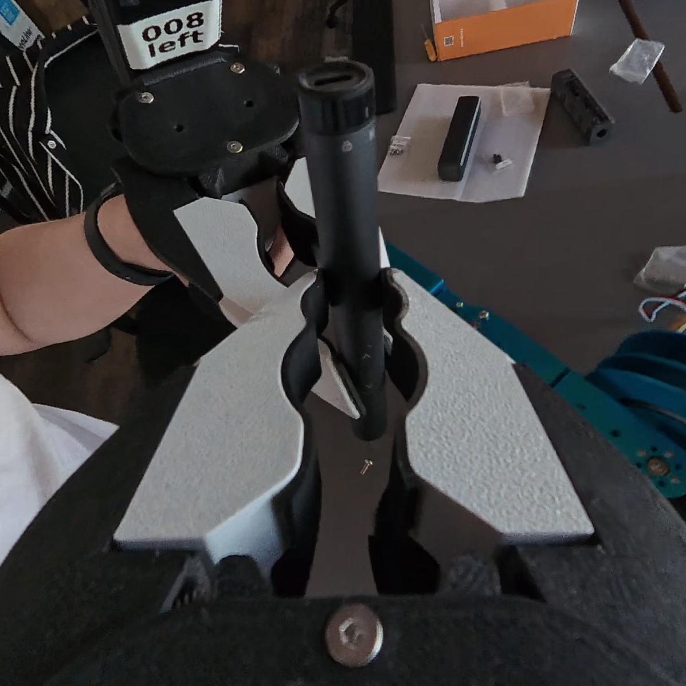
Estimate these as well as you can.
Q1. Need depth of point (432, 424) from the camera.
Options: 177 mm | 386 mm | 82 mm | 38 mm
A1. 82 mm

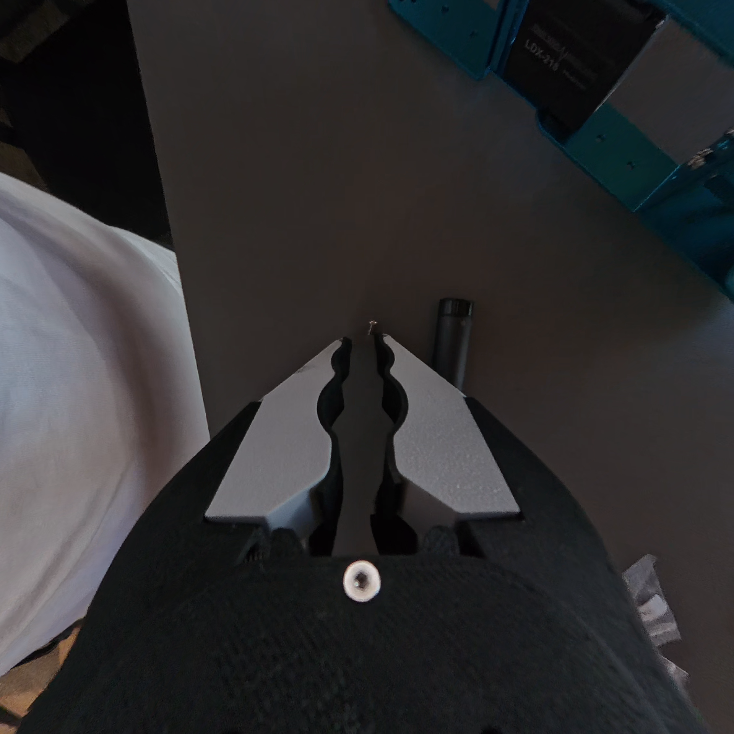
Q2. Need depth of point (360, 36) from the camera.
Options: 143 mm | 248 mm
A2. 143 mm

